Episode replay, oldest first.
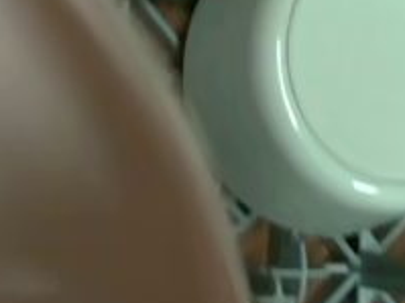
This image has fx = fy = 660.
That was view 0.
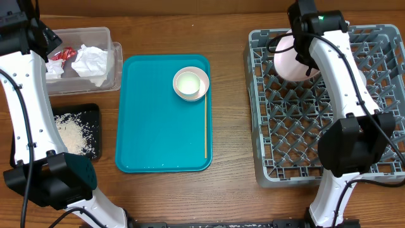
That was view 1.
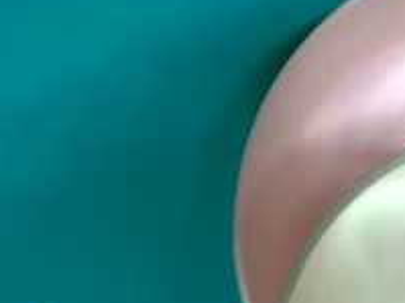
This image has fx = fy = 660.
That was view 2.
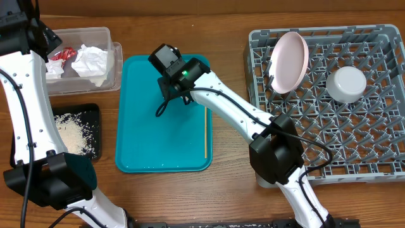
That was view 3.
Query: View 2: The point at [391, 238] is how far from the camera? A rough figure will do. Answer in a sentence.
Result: The depth is 175 mm.
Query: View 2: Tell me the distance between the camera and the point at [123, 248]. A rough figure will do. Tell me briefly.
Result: 195 mm, roughly.
